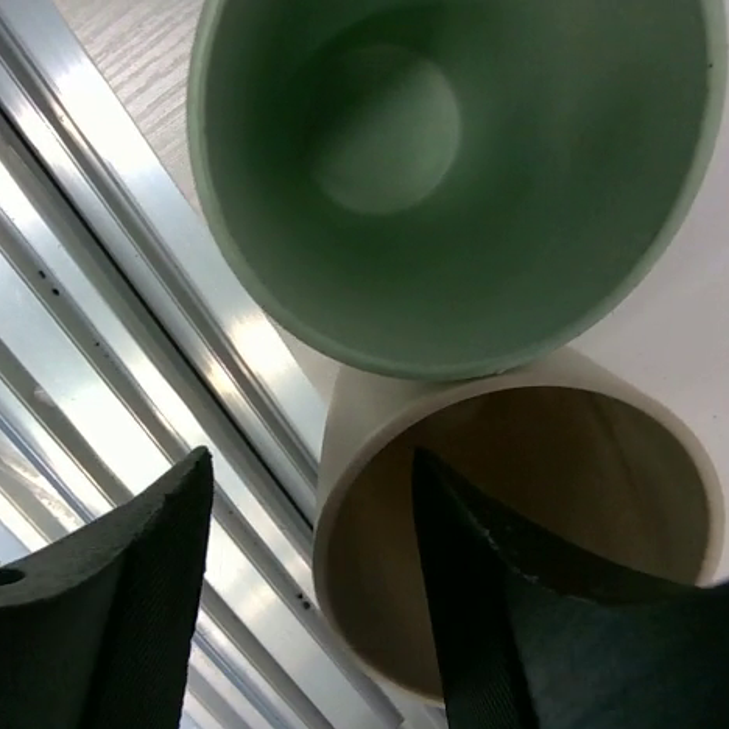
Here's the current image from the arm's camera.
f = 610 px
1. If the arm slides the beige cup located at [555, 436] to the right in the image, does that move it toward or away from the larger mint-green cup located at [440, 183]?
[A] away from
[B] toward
A
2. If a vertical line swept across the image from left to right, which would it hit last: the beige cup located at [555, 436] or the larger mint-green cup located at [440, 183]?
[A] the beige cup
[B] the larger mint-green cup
A
